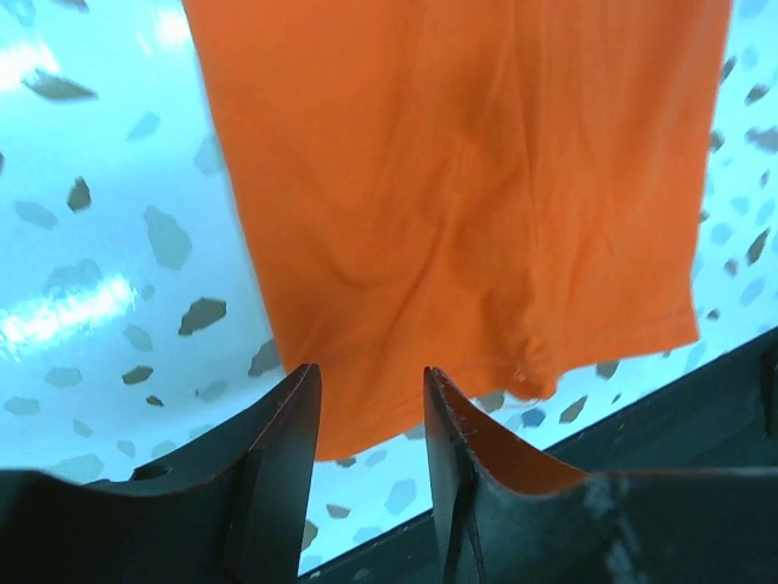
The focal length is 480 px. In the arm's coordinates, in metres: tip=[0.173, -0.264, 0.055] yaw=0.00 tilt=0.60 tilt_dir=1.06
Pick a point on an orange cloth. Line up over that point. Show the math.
Orange cloth: pixel (466, 175)
Spot straight below the gripper: (340, 324)
Offset right in the picture ≈ 0.050 m
Offset up in the picture ≈ 0.057 m
Picture right, in the arm's axes = (cos(yaw), sin(yaw)) = (cos(0.00), sin(0.00)) = (1.000, 0.000)
Picture up, in the arm's axes = (-sin(yaw), cos(yaw)) = (0.000, 1.000)
Move = offset right * picture right + offset up * picture up = 0.050 * (1.000, 0.000) + 0.057 * (0.000, 1.000) = (0.050, 0.057) m
Target = tip + move = (0.173, -0.264) + (0.050, 0.057) = (0.223, -0.207) m
Length of the move = sqrt(0.050^2 + 0.057^2) = 0.076 m
Lined up before moving (within 0.02 m)? 0.076 >= 0.02, so no
